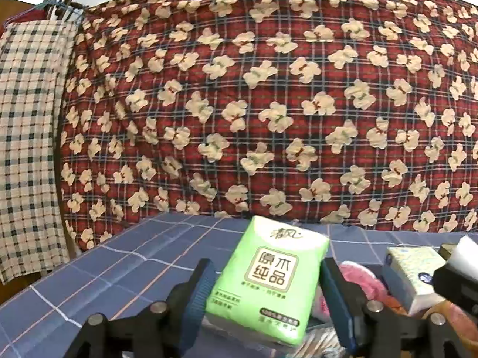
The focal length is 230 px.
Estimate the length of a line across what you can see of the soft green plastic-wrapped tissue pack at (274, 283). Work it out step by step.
Real size ≈ 4.6 cm
Edge pixels: (223, 269), (314, 295)
Size in pixels = √((314 − 223)² + (295 − 269)²) = 95 px
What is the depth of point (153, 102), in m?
0.504
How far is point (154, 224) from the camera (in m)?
0.493
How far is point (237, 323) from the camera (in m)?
0.090
